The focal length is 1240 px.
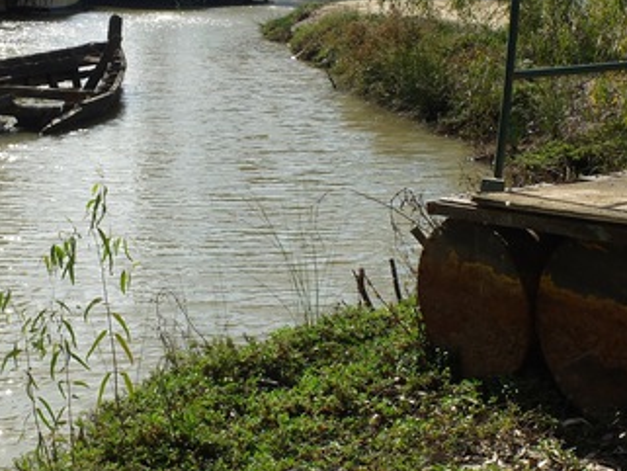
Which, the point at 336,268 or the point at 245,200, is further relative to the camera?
the point at 245,200

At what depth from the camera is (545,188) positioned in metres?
6.36

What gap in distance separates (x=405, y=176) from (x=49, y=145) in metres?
6.02

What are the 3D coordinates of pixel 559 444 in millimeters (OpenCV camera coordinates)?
(1066, 906, 5516)

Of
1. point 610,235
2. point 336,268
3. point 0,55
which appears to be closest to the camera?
point 610,235

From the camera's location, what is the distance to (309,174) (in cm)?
1648

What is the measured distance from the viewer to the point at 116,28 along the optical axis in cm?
2524

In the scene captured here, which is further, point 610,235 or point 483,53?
point 483,53

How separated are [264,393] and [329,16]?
35.1 meters

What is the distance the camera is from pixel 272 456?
18.4 feet

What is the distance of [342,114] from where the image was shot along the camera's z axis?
23.2 meters

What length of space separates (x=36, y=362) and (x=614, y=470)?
448 centimetres

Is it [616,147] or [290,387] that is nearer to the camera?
[290,387]

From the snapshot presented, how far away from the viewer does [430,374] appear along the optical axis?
21.0 ft

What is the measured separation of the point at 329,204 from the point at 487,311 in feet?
26.7

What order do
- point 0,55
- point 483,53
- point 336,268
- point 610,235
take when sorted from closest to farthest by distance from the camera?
point 610,235 < point 336,268 < point 483,53 < point 0,55

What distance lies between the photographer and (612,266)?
5591 millimetres

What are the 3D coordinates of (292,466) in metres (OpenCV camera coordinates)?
(-0.10, 1.00, 5.46)

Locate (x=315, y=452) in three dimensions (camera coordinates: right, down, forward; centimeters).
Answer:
(0, 97, 559)

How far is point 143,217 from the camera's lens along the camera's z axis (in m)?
13.5

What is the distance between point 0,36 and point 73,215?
31.3 meters

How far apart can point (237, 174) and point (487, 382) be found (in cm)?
1061

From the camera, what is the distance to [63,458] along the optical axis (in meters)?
5.89
